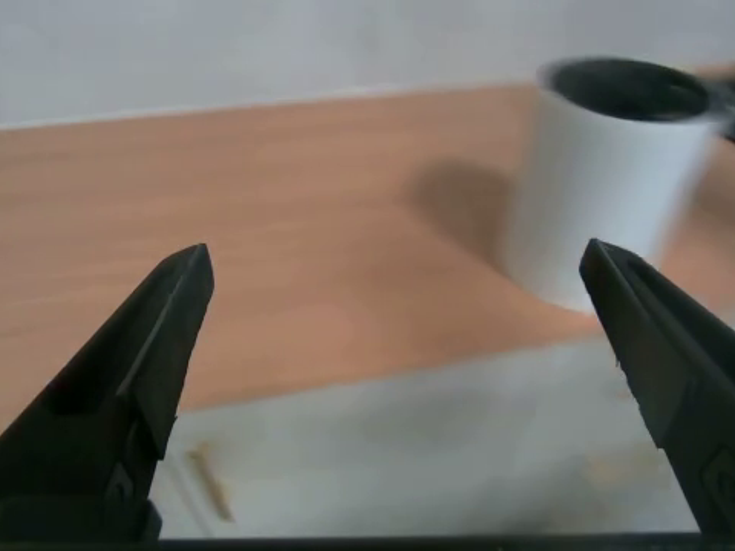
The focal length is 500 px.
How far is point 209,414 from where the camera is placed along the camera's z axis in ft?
1.371

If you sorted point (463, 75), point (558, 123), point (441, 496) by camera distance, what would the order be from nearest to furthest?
point (558, 123)
point (441, 496)
point (463, 75)

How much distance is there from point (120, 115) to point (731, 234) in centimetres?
91.4

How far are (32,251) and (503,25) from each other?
0.824m

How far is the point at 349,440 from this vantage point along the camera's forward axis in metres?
0.535

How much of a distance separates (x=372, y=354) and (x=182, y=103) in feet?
2.031

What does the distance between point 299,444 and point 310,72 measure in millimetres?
633

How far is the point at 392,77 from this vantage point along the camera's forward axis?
2.985 feet

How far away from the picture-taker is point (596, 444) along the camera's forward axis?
76.7cm

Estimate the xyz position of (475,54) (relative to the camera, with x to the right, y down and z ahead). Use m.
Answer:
(0.199, -0.408, 0.921)

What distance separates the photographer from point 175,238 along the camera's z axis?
0.573 meters

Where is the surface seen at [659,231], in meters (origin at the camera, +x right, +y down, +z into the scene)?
(0.257, -0.038, 0.438)

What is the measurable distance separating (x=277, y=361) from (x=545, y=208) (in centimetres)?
28.0

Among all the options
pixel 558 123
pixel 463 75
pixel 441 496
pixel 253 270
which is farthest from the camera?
pixel 463 75

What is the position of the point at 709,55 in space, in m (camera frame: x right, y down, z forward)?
(0.735, -0.472, 1.069)

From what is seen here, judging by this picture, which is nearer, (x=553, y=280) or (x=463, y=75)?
(x=553, y=280)

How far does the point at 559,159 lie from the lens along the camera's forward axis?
426 mm

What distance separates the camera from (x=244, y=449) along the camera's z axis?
0.484 metres

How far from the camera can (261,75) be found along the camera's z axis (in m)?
0.846

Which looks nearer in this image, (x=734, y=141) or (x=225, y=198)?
(x=225, y=198)

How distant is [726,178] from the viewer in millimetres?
721

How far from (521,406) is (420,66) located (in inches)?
24.84
